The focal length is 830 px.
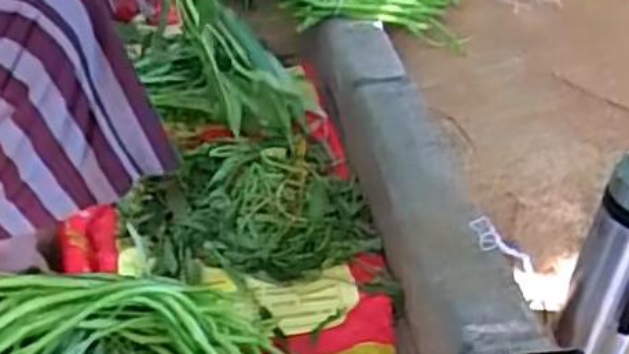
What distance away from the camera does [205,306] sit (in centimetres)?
87.4

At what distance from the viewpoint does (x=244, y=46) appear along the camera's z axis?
1.04 metres

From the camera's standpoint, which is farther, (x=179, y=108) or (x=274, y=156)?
(x=179, y=108)

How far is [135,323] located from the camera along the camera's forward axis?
84.7 cm

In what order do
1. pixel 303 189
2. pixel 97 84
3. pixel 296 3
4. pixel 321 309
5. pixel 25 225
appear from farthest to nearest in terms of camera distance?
pixel 296 3
pixel 303 189
pixel 321 309
pixel 25 225
pixel 97 84

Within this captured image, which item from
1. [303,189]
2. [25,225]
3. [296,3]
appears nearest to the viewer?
[25,225]

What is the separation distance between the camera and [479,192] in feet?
3.72

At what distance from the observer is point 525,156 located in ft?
4.00

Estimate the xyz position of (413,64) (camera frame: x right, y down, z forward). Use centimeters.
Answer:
(17.3, -19.7, 144.1)

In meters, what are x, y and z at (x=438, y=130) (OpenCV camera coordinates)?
(0.180, -0.068, 1.195)

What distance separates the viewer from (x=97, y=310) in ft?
2.70

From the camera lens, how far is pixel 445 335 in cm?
90.2

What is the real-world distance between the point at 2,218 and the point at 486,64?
893mm

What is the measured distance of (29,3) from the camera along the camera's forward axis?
69.9cm

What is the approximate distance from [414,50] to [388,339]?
25.06 inches

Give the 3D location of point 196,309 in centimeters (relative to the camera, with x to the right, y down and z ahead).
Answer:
(-12.4, 13.8, 86.1)

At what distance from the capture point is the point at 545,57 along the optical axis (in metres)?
1.42

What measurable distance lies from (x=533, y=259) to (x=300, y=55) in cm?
72.2

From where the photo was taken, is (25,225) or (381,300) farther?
(381,300)

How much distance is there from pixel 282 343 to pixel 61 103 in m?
0.37

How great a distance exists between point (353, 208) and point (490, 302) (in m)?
0.34

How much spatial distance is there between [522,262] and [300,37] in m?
0.70

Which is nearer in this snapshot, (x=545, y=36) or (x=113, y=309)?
(x=113, y=309)
